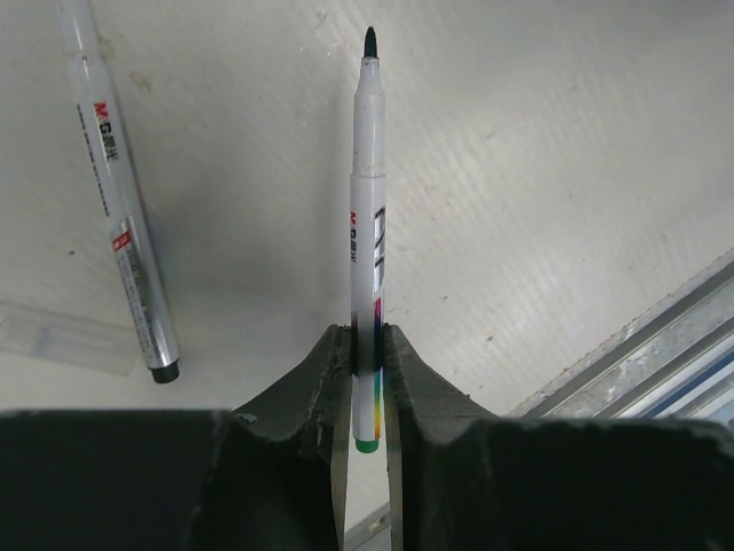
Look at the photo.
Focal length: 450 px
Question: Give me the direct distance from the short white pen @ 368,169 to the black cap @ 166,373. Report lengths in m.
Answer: Roughly 0.098 m.

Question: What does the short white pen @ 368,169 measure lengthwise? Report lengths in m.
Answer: close to 0.127 m

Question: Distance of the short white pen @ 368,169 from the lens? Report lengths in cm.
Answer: I'd estimate 11.9 cm.

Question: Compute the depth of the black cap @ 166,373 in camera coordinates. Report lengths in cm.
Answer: I'd say 15.2 cm.

